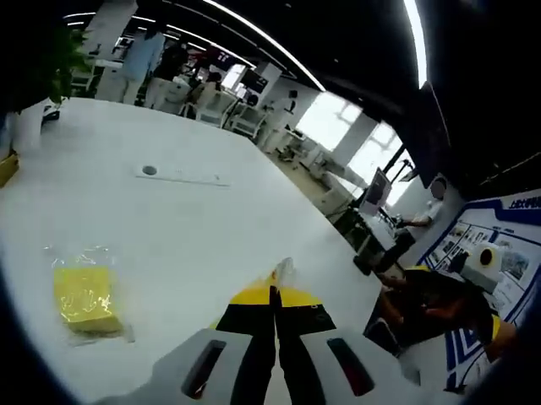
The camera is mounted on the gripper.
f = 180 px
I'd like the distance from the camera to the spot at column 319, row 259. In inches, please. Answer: 20.1
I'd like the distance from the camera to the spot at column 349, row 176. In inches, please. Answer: 178.7
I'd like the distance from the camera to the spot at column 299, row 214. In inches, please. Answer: 26.8
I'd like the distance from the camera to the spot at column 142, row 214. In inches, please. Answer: 10.8
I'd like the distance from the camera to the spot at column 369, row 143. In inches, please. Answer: 167.3
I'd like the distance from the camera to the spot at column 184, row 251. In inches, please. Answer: 11.1
